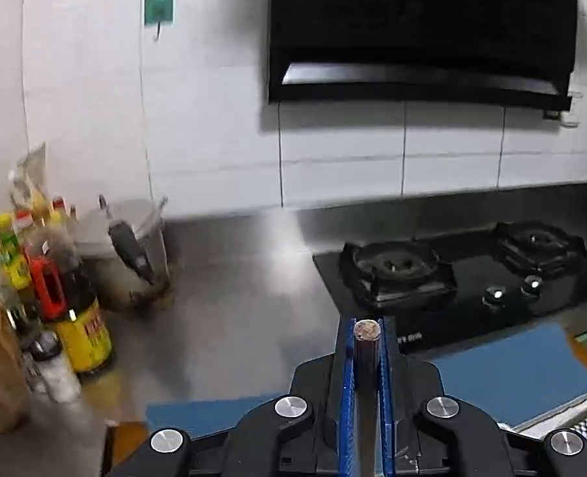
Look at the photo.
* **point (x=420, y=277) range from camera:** 80.6 cm
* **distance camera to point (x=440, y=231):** 109.5 cm
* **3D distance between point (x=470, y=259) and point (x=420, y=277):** 23.0 cm
